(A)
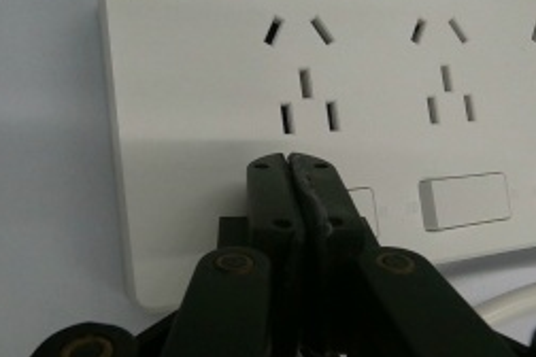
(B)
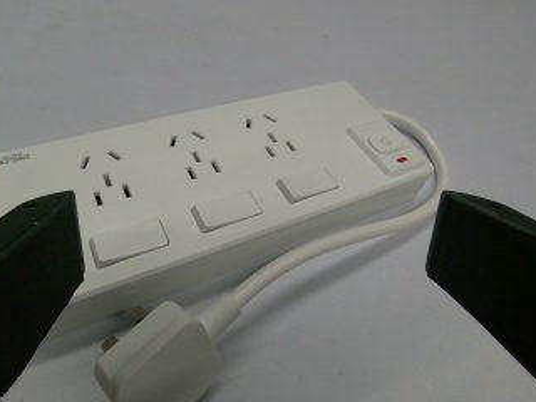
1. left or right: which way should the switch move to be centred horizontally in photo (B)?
right
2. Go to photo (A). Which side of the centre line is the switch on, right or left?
right
